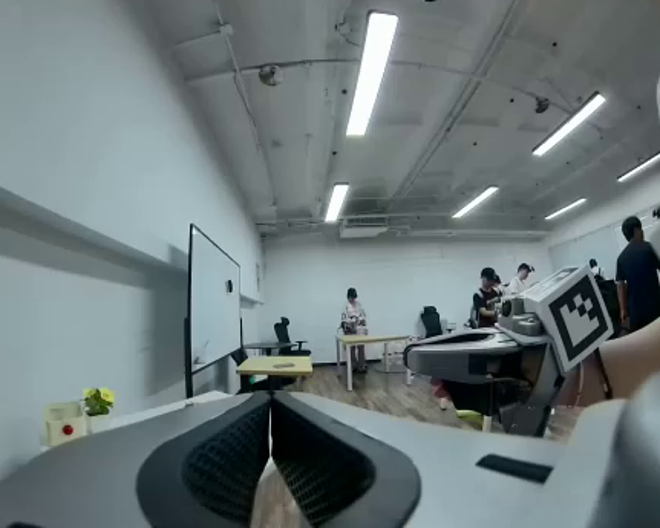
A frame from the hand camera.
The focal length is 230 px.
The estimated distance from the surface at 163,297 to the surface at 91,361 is 0.73 metres.
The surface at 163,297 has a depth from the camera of 1.30 metres.
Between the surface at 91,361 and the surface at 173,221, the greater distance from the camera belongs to the surface at 173,221.
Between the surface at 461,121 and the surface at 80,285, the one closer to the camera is the surface at 80,285.
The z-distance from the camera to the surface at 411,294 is 5.72 metres.
